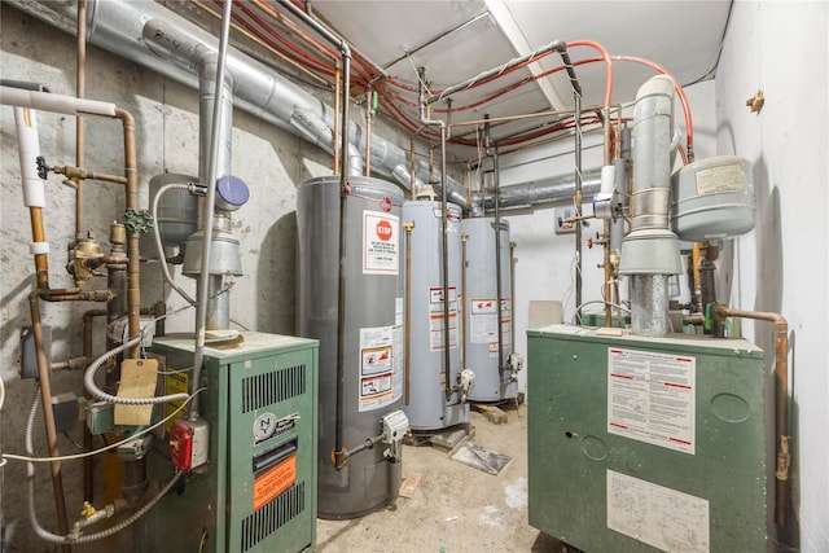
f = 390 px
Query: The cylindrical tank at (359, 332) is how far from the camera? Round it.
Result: From the lens, the cylindrical tank at (359, 332) is about 162 cm away.
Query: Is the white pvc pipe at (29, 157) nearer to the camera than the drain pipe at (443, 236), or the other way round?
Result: Of the drain pipe at (443, 236) and the white pvc pipe at (29, 157), the camera is closer to the white pvc pipe.
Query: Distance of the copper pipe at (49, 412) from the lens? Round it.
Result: The z-distance from the camera to the copper pipe at (49, 412) is 112 cm.
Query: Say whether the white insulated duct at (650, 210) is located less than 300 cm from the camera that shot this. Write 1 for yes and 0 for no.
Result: 1
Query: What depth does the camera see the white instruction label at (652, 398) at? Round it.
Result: The white instruction label at (652, 398) lies at roughly 119 cm from the camera.
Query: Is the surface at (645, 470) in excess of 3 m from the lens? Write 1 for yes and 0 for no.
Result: 0
